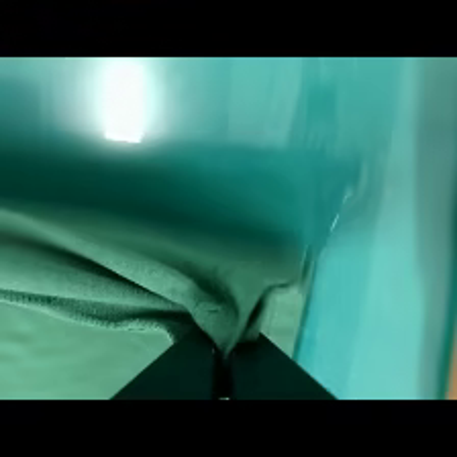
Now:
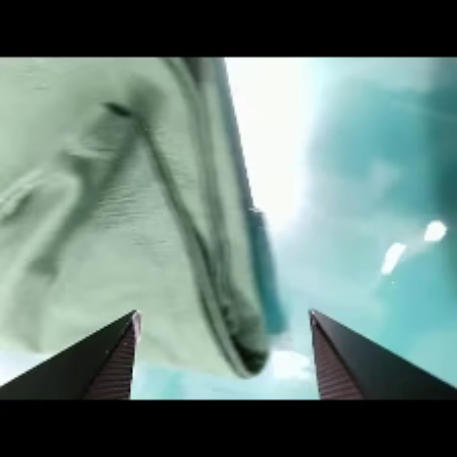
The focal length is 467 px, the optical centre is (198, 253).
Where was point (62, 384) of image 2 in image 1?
on the gripper
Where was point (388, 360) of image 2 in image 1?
on the gripper
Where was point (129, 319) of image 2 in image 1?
on the gripper
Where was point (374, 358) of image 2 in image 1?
on the gripper
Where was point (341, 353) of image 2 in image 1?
on the gripper
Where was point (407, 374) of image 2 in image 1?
on the gripper
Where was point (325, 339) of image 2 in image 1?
on the gripper
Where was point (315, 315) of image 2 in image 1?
on the gripper
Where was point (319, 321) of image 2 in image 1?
on the gripper
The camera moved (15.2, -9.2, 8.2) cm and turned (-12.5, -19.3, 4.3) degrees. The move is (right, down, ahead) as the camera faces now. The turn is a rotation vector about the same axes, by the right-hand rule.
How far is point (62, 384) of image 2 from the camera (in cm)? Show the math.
Same point in image 1: it moves with the camera, so can't triangulate
Estimated depth ≈ 11.2 cm
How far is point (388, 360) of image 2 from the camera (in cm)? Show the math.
Same point in image 1: it moves with the camera, so can't triangulate
Estimated depth ≈ 12.2 cm
